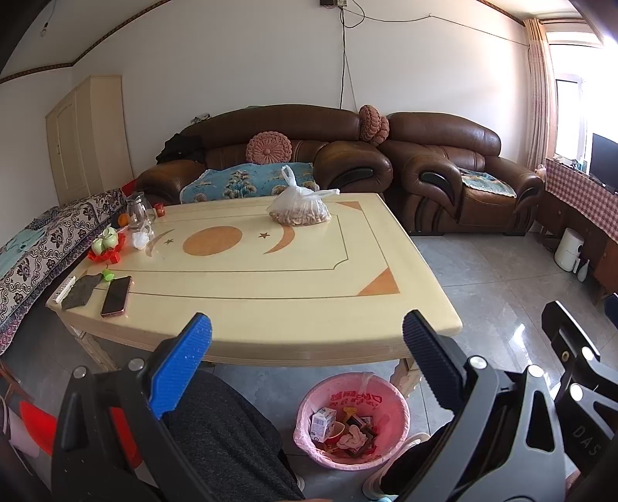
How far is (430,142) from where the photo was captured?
1.773 m

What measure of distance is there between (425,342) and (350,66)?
7.769ft

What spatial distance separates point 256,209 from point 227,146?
1.264 m

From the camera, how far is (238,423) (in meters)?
0.305

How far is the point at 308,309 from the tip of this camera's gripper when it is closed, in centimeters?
35.2

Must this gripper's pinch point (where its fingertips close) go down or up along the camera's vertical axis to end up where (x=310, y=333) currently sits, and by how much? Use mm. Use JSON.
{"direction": "down", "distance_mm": 122}

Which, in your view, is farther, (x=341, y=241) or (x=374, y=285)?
(x=341, y=241)

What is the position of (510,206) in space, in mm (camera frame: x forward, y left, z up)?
(1351, -1579, 330)

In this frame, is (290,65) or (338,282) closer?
(338,282)

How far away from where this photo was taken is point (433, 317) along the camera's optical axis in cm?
42.5

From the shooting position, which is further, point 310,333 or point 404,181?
point 404,181

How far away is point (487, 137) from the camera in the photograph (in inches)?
66.46

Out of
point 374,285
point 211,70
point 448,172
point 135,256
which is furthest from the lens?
point 211,70

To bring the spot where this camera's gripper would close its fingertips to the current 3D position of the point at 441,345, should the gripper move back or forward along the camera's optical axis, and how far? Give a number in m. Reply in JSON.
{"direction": "back", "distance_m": 0.052}

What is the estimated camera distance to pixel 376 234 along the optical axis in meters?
0.727

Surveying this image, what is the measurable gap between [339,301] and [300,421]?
0.946 ft

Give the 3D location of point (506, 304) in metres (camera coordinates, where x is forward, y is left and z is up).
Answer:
(0.958, -1.096, -0.312)

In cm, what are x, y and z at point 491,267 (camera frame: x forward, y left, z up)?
(124.7, -121.6, -12.7)

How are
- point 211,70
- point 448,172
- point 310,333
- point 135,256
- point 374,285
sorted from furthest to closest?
1. point 211,70
2. point 448,172
3. point 135,256
4. point 374,285
5. point 310,333

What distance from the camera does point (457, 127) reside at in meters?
1.695

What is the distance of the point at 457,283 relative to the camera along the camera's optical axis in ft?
3.787

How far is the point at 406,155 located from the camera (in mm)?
1420

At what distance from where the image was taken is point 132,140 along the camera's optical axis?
2.014m

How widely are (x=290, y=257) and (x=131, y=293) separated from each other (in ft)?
1.521

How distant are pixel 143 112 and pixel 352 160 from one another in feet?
7.838

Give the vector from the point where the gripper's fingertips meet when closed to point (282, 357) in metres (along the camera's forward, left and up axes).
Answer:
(0.285, 0.050, -0.172)

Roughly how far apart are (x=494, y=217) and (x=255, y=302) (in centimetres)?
184.6
